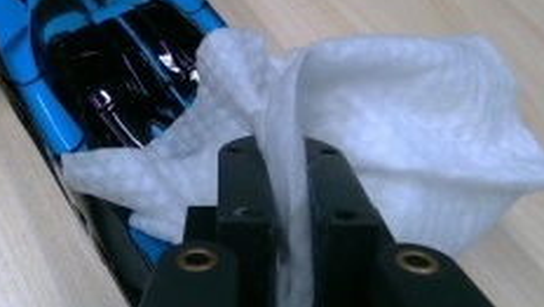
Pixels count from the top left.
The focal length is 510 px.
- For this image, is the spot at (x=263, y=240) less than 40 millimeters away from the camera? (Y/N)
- N
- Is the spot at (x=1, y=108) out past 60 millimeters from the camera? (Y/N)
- Y
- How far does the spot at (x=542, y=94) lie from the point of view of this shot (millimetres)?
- 185 millimeters
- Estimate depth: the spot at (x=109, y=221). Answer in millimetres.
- 104 millimeters
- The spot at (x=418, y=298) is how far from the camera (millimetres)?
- 63 millimeters
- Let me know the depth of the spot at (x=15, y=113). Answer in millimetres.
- 148 millimeters
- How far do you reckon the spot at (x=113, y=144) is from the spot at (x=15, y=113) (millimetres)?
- 41 millimeters
